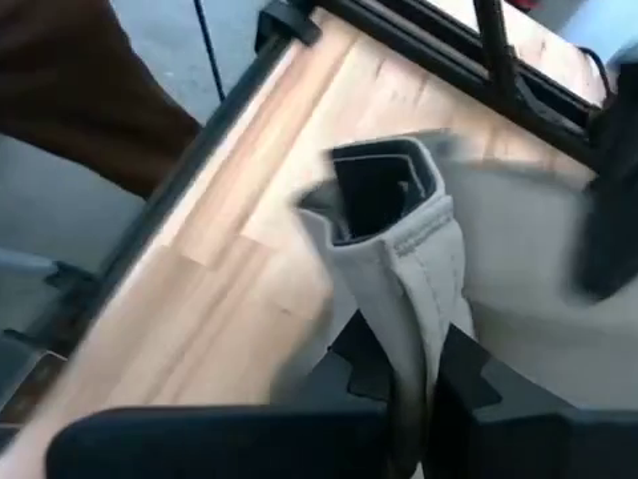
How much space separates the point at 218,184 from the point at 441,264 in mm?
305

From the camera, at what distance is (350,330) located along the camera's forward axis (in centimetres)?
8.3

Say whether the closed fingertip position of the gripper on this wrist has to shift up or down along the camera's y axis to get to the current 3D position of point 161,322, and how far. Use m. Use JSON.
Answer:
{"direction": "down", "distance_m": 0.040}

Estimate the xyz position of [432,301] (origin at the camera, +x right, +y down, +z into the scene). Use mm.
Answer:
(20, 11, 74)

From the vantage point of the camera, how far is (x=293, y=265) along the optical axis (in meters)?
0.352

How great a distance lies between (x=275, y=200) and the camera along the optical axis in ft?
1.210

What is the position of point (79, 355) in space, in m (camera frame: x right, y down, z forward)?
(-0.157, 0.077, 0.296)

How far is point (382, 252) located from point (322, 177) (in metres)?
0.325

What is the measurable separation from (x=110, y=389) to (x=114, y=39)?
56.3 cm

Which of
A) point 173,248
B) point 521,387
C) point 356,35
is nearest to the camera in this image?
point 521,387

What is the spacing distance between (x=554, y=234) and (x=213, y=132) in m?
0.295

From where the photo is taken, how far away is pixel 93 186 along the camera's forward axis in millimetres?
1074

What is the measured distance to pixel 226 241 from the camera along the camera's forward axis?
1.136 ft

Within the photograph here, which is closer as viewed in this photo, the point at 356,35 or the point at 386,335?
the point at 386,335

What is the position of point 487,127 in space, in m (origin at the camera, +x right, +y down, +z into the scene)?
(0.186, -0.124, 0.460)

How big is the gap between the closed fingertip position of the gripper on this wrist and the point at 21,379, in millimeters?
226

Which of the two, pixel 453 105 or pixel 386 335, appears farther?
pixel 453 105

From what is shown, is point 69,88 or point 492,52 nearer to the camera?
point 492,52

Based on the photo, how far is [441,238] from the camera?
7.9cm

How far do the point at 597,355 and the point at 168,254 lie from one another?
28.3 cm

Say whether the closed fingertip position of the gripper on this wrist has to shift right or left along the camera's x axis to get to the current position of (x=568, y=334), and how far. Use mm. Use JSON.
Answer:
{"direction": "right", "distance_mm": 81}

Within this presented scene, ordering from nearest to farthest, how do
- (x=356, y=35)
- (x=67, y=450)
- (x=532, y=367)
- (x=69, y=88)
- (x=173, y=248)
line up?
(x=67, y=450)
(x=532, y=367)
(x=173, y=248)
(x=356, y=35)
(x=69, y=88)

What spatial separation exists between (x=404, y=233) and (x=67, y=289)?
27.0cm

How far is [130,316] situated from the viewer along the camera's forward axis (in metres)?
0.311

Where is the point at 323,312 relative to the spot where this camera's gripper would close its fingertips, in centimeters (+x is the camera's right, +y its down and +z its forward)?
(-1.6, 3.9, 23.7)

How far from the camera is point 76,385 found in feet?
0.948

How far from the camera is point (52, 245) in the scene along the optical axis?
100.7 centimetres
